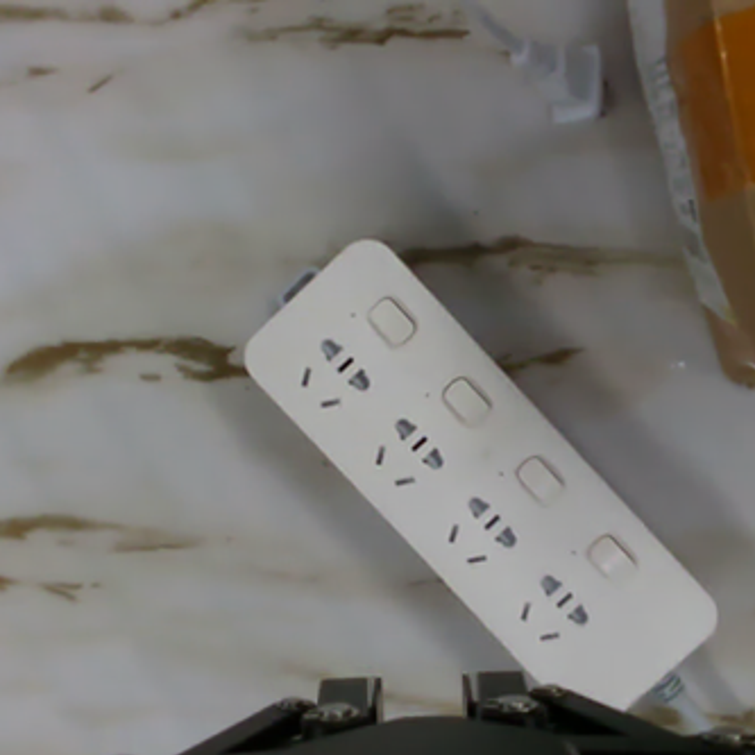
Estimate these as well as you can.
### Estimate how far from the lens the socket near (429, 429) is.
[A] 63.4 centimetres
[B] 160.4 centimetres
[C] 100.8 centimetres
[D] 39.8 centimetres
D

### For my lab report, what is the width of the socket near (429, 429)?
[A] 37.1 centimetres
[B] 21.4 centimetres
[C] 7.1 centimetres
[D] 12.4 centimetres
C

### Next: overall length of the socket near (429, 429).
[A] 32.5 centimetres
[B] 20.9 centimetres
B

